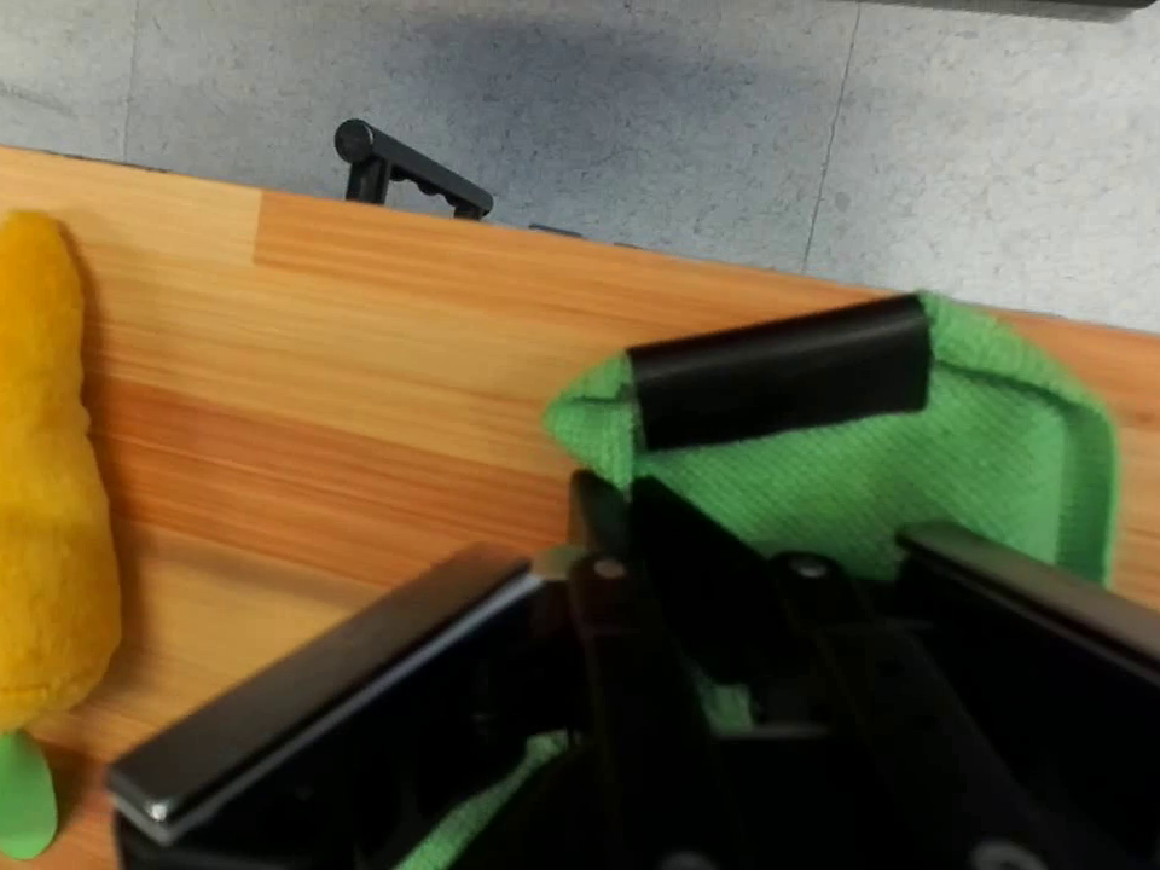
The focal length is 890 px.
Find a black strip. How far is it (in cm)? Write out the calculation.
Location: (784, 375)
Edges: (634, 400), (930, 349)
Size in the image = sqrt((930 - 634)^2 + (400 - 349)^2) = 300 px
True size: about 5.2 cm
Depth = focal length * true size / size in the image = 890 * 5.2 / 300 = 15.4 cm
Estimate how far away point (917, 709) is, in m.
0.089
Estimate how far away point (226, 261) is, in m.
0.188
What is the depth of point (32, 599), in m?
0.172
